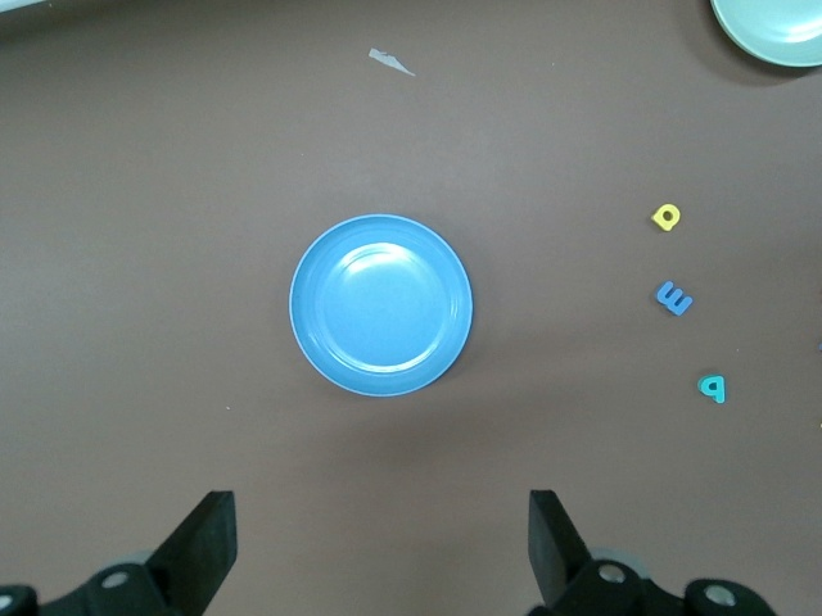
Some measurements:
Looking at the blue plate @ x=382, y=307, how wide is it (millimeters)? Roughly 199mm
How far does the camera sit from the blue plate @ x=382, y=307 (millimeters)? Roughly 554mm
